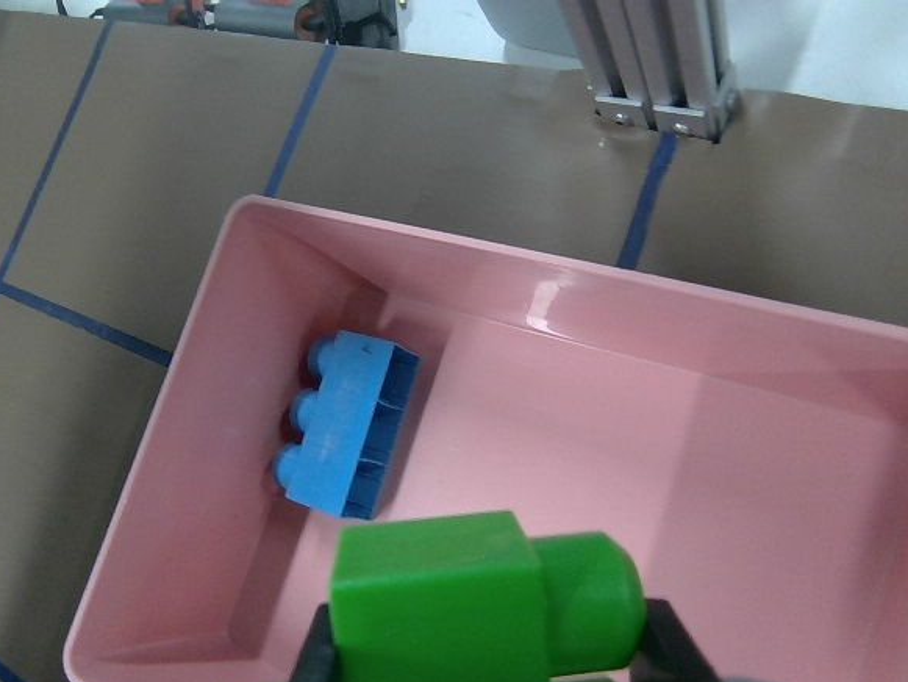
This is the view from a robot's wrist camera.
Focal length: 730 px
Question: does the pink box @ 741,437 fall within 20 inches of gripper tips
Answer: yes

